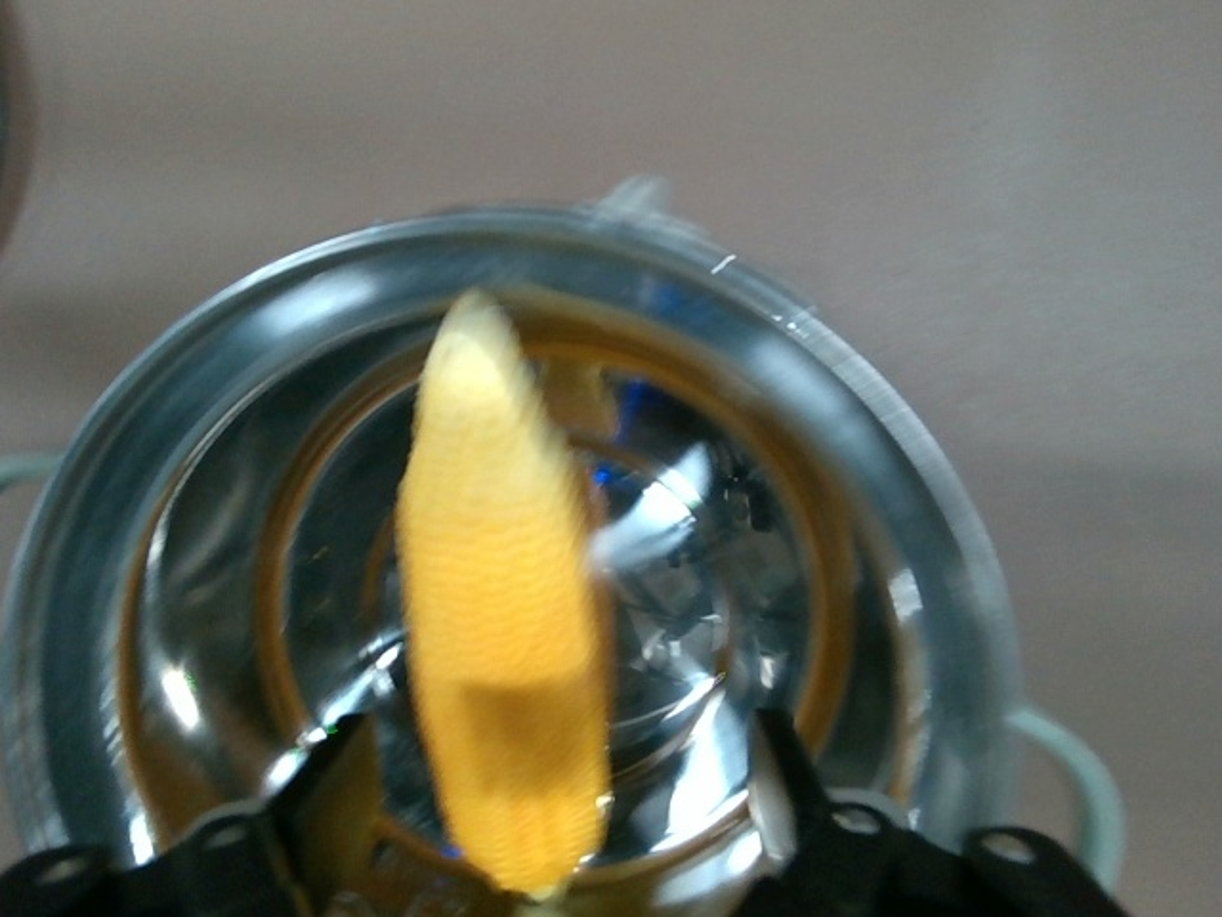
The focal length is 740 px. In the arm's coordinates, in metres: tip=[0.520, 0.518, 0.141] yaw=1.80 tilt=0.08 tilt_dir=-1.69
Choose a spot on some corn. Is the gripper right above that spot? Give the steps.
Corn: pixel (510, 692)
Where the gripper would land: (581, 683)
Offset right in the image ~ -0.017 m
Offset up in the image ~ -0.001 m
Image right, in the arm's axes = (cos(yaw), sin(yaw)) = (cos(1.80), sin(1.80)) = (-0.227, 0.974)
Image up, in the arm's axes = (-sin(yaw), cos(yaw)) = (-0.974, -0.227)
Move = offset right * image right + offset up * image up = -0.017 * (-0.227, 0.974) + (-0.001) * (-0.974, -0.227) = (0.005, -0.016) m
New position = tip + move = (0.520, 0.518) + (0.005, -0.016) = (0.525, 0.502) m
Distance to move = sqrt(0.005**2 + (-0.016)**2) = 0.017 m
Lined up (within 0.02 m)? 0.017 < 0.02, so yes
